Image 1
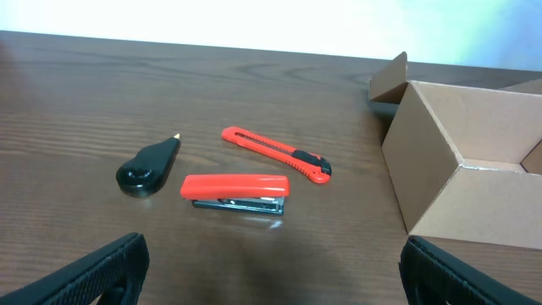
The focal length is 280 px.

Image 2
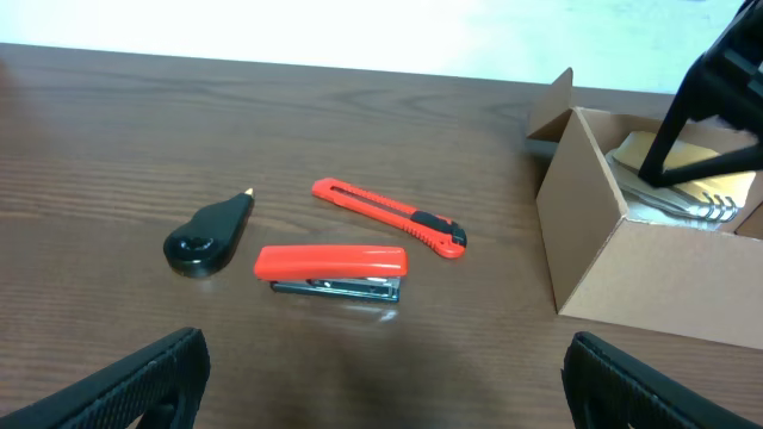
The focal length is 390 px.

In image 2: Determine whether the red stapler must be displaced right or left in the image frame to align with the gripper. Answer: right
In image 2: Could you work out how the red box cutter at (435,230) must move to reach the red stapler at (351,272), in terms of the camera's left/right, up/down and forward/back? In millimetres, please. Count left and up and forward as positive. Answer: [64, -25, -65]
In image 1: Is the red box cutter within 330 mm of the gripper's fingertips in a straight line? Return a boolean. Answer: True
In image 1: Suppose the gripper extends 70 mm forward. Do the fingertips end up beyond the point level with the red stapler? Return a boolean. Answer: False
